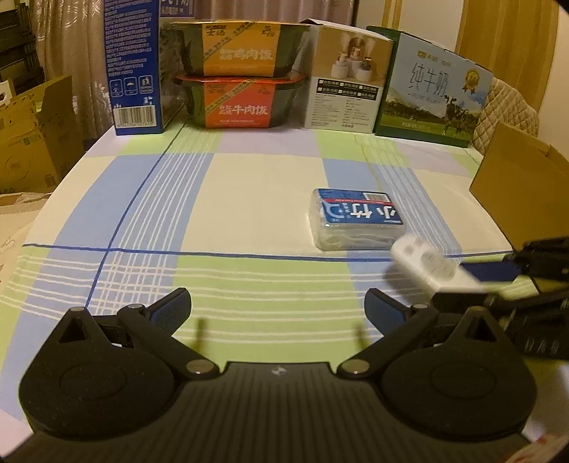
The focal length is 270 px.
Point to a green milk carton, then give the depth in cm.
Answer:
(433, 93), 38.1 cm

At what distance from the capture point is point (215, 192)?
0.903 ft

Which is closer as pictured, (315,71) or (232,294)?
(232,294)

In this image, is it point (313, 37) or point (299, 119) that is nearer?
point (313, 37)

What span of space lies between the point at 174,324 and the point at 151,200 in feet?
0.590

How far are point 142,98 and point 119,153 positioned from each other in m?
0.090

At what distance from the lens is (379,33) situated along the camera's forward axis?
13.84 inches

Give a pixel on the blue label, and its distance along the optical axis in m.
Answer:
(357, 219), 0.217 m

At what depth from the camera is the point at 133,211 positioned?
24.2cm

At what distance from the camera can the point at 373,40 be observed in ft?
1.041

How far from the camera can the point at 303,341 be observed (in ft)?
0.546

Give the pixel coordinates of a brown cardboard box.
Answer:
(515, 192)

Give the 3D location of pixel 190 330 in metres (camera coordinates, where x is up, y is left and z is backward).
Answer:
(-0.071, 0.060, -0.163)

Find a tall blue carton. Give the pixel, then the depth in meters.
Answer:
(133, 67), 0.289 meters

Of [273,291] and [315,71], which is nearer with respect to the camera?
[273,291]

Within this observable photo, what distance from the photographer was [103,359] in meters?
0.053

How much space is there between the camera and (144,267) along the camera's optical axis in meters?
0.196

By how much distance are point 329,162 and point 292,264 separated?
0.597 ft

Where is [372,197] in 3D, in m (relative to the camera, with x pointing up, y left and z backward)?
(0.027, -0.090, -0.241)

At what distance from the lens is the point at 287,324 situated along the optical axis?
0.576ft

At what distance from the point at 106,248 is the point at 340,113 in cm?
38.8
